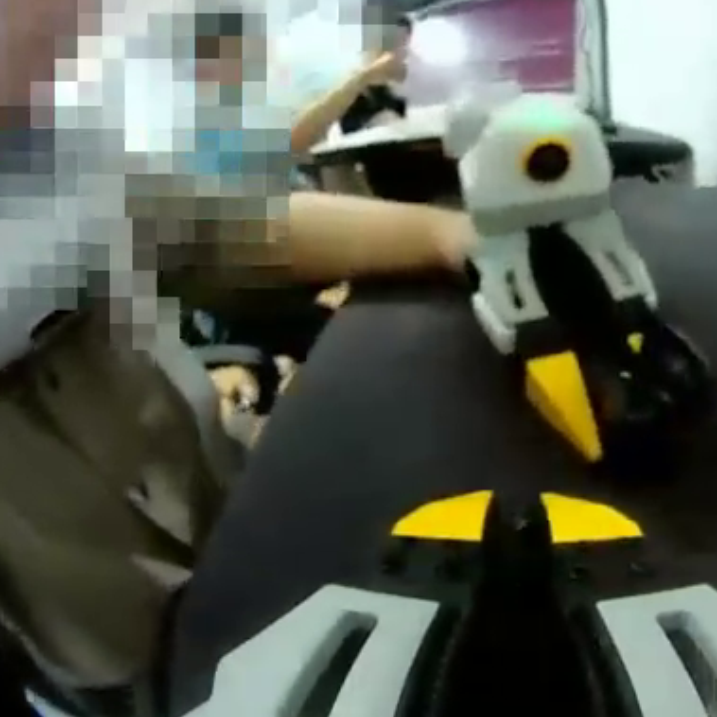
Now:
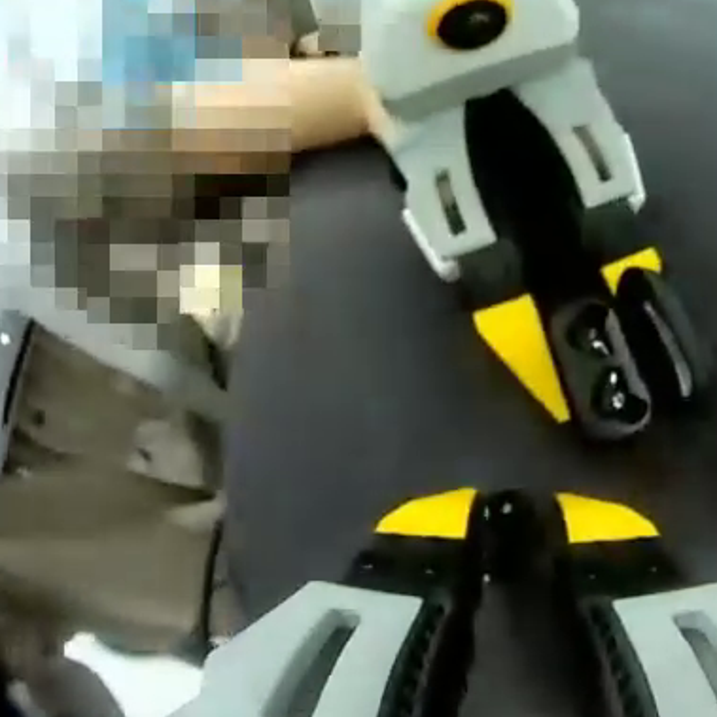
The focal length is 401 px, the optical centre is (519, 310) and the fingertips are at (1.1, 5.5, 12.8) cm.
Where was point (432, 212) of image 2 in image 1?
[500, 294]
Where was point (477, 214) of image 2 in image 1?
[535, 298]
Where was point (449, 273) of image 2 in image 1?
[507, 341]
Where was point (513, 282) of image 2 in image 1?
[559, 344]
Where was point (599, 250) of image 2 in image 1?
[626, 325]
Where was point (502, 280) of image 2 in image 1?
[549, 341]
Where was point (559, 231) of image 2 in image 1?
[593, 318]
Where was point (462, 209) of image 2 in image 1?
[523, 294]
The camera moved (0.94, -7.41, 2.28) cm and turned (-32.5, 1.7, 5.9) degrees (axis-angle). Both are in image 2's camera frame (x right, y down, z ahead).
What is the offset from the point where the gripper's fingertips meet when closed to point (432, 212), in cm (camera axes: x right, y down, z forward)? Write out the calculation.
Match in image 1: (500, 294)
Lens distortion: small
With the camera's turn undone = (500, 294) rotated by (32.5, -1.7, -5.9) degrees = (467, 35)
Shift in y = 35 - 212 = -177 px
Pixels from centre = 35 - 310 = -275 px
Depth = (focal length × move down - pixels from centre × move ahead) / shift = (401 × (-7.41) - (-275) × 2.28) / (-177) = (-2971.41 - (-627)) / (-177) = -2344.41 / (-177) = 13.2 cm
Right of the camera ≈ -3.0 cm
Down from the camera ≈ -3.4 cm
From the fingertips = (right, down, depth) - fingertips = (-3.0, -3.4, 13.2) - (1.1, 5.5, 12.8) = (-4.1, -8.9, 0.4) cm
Would closing now pinch that exact spot? no
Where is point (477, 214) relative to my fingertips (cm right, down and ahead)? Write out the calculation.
Match in image 1: (535, 298)
Lens distortion: small
With the camera's turn undone = (535, 298) rotated by (32.5, -1.7, -5.9) degrees = (510, 36)
Shift in y = 36 - 214 = -178 px
Pixels from centre = 36 - 310 = -274 px
Depth = (focal length × move down - pixels from centre × move ahead) / shift = (401 × (-7.41) - (-274) × 2.28) / (-178) = (-2971.41 - (-624.72)) / (-178) = -2346.69 / (-178) = 13.2 cm
Right of the camera = (x - centre x) × depth / focal length = (477 - 519) × 13.2 / 401 = -1.4 cm
Down from the camera = (y - centre y) × depth / focal length = (214 - 310) × 13.2 / 401 = -3.2 cm
From the fingertips = (right, down, depth) - fingertips = (-1.4, -3.2, 13.2) - (1.1, 5.5, 12.8) = (-2.5, -8.7, 0.4) cm
Would closing now pinch that exact spot? no
